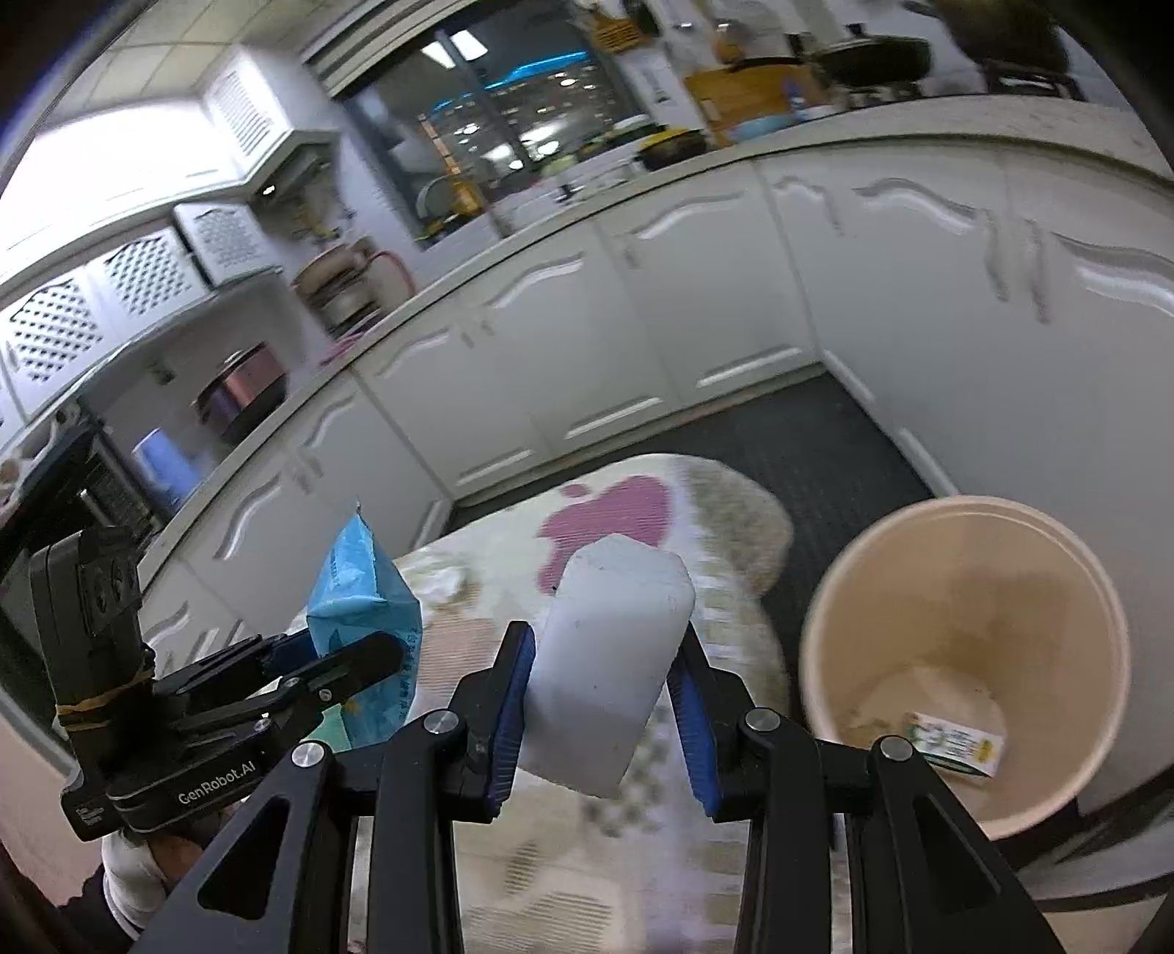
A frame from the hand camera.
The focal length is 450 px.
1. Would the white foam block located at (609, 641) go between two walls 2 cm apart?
no
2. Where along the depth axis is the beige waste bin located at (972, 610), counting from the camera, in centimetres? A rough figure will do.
about 33 cm
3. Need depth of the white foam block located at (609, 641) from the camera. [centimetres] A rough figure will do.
about 10 cm
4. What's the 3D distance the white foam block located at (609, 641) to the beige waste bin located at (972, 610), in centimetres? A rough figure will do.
about 45 cm
